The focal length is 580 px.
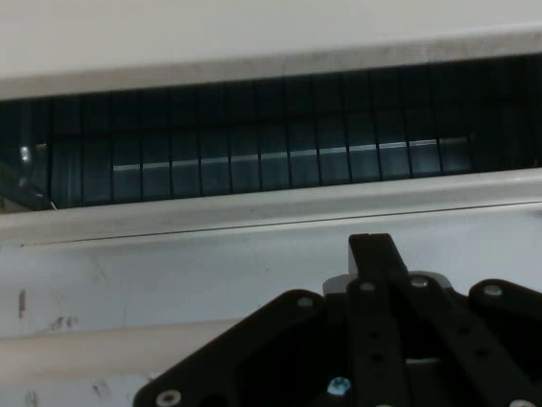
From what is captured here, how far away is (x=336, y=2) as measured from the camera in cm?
19.1

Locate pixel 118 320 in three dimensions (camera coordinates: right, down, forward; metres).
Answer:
(-0.130, 0.100, 0.502)

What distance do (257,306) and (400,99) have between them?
21.8 centimetres

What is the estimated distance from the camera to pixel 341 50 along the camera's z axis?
0.19 metres

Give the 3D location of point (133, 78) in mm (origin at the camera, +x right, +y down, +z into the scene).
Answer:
(-46, -42, 198)

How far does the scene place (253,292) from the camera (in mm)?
499

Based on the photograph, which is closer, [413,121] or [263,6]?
[263,6]

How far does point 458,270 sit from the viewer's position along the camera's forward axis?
0.49 metres

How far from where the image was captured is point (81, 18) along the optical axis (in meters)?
0.20

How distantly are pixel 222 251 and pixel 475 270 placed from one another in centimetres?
21.7

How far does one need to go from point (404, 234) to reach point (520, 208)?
3.95 inches

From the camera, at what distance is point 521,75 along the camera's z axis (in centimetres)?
45.5

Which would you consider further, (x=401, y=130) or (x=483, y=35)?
(x=401, y=130)

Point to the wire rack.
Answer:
(281, 158)

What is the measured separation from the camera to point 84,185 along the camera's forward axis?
0.50m

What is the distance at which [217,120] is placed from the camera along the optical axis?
510mm

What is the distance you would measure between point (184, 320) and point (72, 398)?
11.0cm
